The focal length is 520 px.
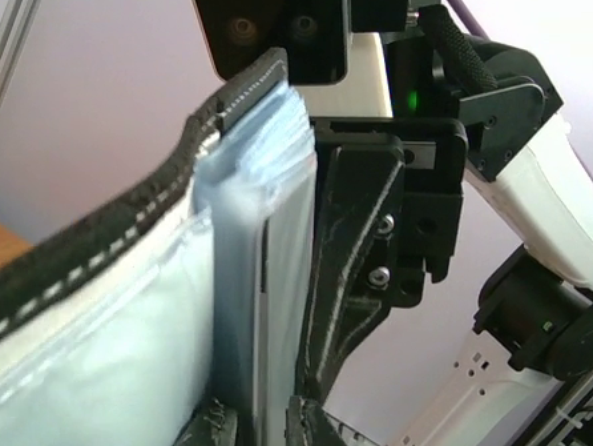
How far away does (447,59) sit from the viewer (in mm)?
252

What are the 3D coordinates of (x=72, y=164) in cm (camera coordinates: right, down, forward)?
(-36.5, -9.6, 82.5)

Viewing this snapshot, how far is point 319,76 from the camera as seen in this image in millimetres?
166

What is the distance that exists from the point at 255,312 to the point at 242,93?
40 mm

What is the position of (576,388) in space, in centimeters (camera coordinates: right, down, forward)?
(40.4, 23.9, 77.1)

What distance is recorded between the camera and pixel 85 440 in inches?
2.51

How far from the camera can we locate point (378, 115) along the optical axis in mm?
211

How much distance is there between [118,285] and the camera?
6.4 centimetres

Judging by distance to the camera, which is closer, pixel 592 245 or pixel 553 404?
pixel 592 245

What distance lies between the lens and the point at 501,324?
444mm

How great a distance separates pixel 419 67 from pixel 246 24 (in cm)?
13.5

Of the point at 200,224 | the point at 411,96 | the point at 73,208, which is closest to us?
the point at 200,224

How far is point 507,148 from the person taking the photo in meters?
0.280

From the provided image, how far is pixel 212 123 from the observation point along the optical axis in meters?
0.089

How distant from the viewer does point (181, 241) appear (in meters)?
0.077

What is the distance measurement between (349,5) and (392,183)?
0.052 meters

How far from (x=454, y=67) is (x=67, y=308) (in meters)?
0.236

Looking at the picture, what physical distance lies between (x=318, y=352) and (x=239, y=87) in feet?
0.216

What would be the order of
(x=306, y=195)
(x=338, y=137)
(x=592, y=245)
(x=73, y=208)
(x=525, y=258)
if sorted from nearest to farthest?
(x=306, y=195)
(x=338, y=137)
(x=592, y=245)
(x=525, y=258)
(x=73, y=208)

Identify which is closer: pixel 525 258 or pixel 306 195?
pixel 306 195

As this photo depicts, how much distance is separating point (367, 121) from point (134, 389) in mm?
138

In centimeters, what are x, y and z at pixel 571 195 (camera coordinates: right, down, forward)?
(17.7, -1.8, 34.9)

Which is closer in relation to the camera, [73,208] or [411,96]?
[411,96]
